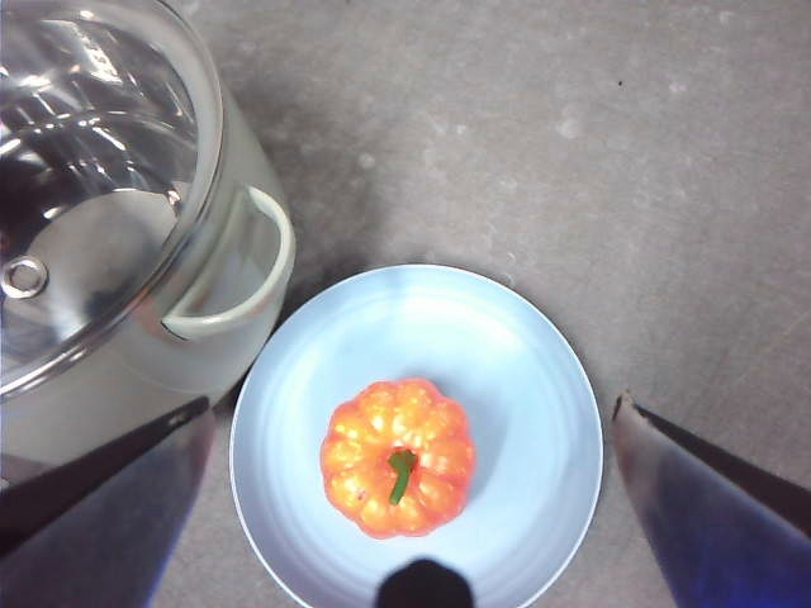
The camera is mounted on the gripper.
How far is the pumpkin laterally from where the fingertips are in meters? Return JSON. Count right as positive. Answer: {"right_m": -0.009}
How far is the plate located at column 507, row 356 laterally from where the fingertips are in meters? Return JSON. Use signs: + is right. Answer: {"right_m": 0.056}
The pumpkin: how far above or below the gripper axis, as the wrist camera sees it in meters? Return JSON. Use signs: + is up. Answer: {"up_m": -0.094}
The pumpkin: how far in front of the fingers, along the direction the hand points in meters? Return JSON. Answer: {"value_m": 0.110}
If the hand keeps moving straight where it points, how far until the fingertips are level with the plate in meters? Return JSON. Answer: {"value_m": 0.193}
